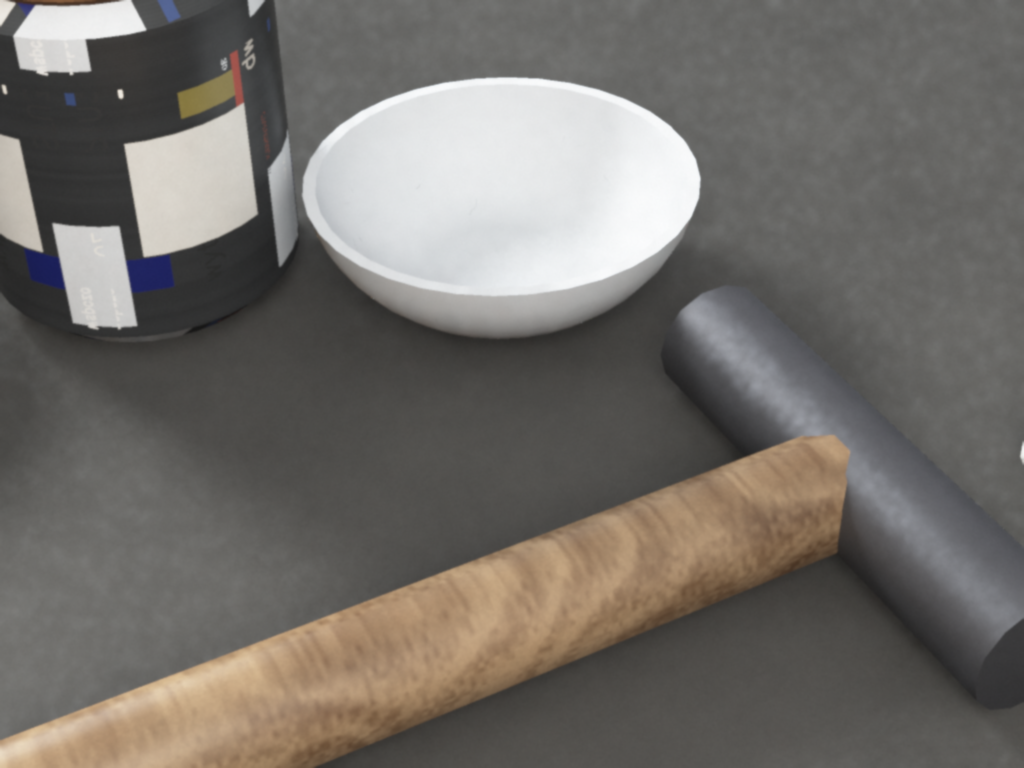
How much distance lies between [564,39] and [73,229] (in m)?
0.191

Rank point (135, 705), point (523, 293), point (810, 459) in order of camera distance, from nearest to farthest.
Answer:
point (135, 705)
point (810, 459)
point (523, 293)

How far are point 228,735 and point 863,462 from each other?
0.135 metres

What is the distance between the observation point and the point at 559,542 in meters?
0.351

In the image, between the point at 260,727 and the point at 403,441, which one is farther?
the point at 403,441

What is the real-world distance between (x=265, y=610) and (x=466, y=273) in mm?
116

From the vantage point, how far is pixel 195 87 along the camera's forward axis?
0.402 metres

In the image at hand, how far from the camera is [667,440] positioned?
412 millimetres

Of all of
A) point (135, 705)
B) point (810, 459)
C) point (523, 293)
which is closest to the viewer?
point (135, 705)

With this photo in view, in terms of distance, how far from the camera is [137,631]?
1.213 ft

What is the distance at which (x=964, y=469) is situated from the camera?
403 millimetres

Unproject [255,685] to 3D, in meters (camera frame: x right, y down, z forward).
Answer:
(-0.045, 0.053, 0.325)

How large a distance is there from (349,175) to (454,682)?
16.4 centimetres

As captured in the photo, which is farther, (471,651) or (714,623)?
(714,623)

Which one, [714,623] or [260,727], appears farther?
[714,623]

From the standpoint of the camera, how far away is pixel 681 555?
0.353 metres

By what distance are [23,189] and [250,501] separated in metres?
0.087

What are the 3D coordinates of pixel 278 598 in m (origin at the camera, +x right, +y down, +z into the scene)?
(-0.047, 0.043, 0.376)

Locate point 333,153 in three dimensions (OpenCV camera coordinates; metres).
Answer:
(-0.044, -0.056, 0.454)

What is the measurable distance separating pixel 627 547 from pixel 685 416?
2.89 inches

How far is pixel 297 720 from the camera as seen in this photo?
325mm

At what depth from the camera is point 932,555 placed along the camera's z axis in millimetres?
349

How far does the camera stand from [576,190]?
1.555ft
